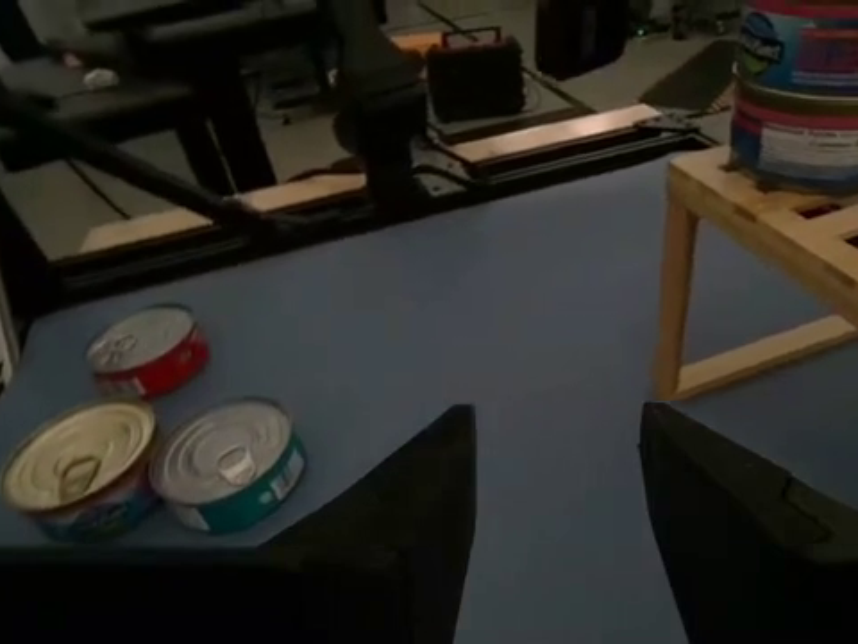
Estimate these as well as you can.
For the next grasp on the red-labelled can at 147,355, shift left or shift right?
Answer:
The answer is left.
For the next grasp on the gold lid at 88,446, shift left or shift right?
Answer:
The answer is left.
For the next grasp on the blue-labelled can at 226,471, shift left or shift right?
Answer:
The answer is left.
For the next grasp on the blue-label can at 823,50, shift left or shift right?
Answer:
The answer is right.
